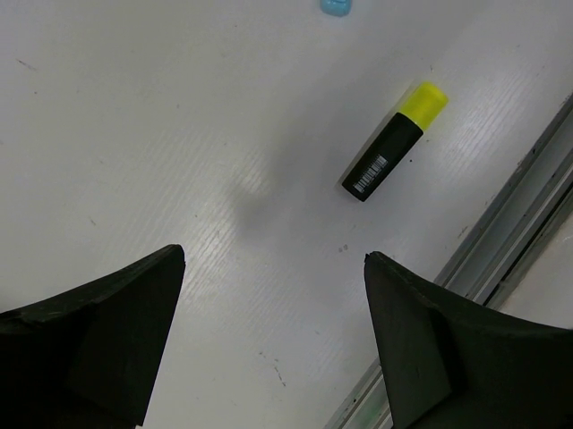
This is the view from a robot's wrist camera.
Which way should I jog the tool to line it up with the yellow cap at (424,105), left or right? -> right
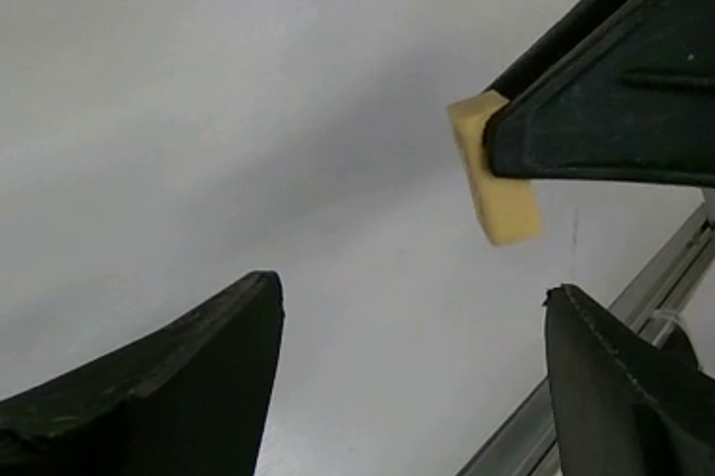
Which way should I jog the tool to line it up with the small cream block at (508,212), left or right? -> right
